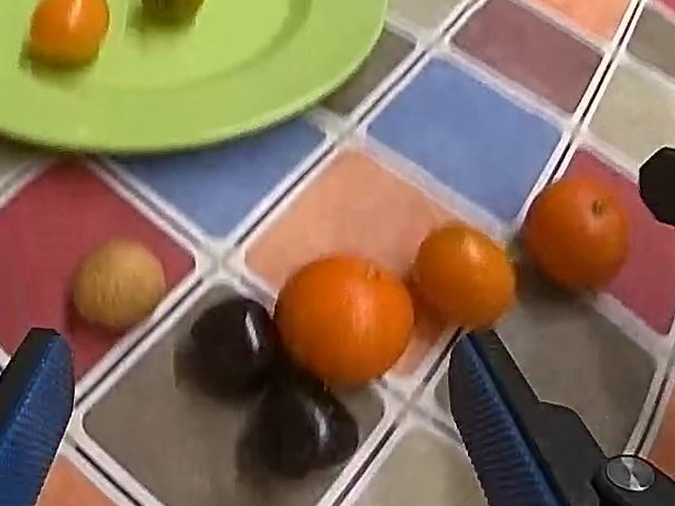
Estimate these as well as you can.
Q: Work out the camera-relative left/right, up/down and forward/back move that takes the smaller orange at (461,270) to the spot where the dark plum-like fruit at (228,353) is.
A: left: 70 mm; down: 21 mm; back: 15 mm
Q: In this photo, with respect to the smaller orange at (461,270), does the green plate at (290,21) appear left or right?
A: left
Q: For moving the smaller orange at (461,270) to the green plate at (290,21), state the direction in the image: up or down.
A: up
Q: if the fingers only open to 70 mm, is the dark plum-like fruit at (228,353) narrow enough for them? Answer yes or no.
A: yes
